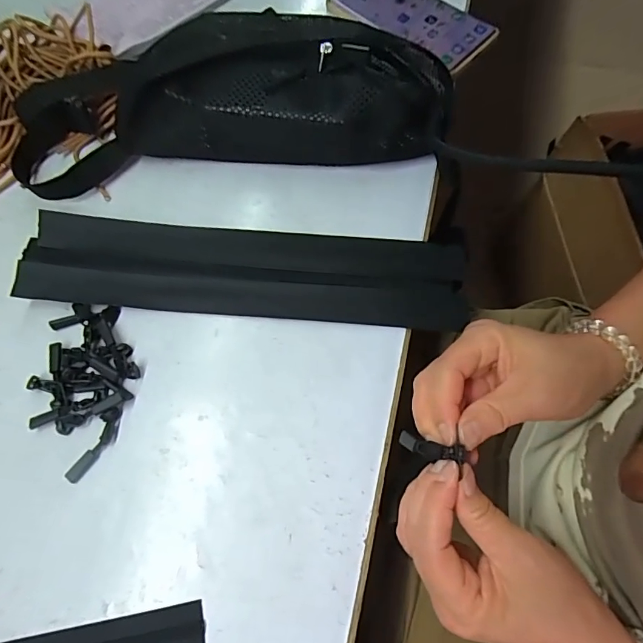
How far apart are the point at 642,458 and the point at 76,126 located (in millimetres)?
490

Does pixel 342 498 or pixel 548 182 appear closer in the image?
pixel 342 498

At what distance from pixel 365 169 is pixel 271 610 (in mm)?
350

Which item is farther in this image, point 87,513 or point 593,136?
point 593,136

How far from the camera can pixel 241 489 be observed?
0.295 metres

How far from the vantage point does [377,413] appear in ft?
1.048

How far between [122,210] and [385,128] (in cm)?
23.4

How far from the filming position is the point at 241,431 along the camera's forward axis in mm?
311

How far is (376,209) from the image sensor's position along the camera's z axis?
1.267 feet

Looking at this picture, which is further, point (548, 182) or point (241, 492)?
point (548, 182)

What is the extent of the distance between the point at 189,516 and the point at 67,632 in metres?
0.099

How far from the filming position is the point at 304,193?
0.392 meters

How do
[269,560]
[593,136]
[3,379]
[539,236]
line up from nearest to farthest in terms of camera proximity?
1. [269,560]
2. [3,379]
3. [593,136]
4. [539,236]

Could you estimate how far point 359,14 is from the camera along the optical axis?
18.01 inches

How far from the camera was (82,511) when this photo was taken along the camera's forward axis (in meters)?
0.287

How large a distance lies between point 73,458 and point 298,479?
161 mm

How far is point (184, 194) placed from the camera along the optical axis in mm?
388

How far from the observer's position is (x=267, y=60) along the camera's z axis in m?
0.353

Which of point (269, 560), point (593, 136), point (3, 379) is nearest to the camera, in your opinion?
point (269, 560)

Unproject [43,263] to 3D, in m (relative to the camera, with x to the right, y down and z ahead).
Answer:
(-0.222, -0.046, 0.340)

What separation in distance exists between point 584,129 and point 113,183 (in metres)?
0.888

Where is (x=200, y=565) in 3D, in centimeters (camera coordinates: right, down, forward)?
(-7.9, 16.0, 27.6)

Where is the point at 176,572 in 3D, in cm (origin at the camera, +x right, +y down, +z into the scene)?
(-9.5, 16.4, 27.4)
